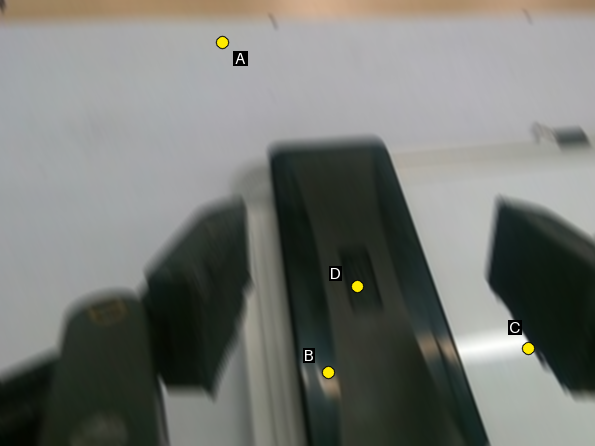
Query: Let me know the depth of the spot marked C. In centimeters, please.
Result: About 15.3 cm.
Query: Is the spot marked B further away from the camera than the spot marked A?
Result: No.
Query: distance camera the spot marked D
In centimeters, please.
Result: Roughly 13.0 cm from the viewpoint.
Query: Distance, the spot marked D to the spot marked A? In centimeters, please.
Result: 20.9 cm
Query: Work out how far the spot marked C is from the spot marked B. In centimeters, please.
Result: Close to 9.1 cm.
